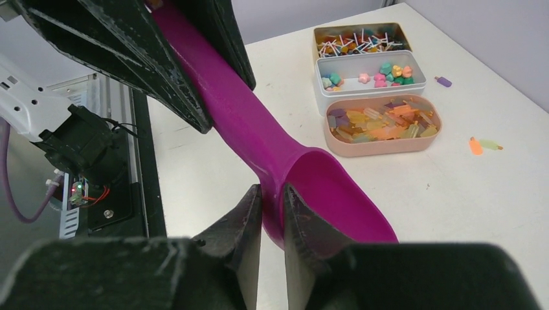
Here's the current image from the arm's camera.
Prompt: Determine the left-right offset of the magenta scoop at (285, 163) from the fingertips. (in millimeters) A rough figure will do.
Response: 6 right

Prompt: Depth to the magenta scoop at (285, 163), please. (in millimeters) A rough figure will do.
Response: 139

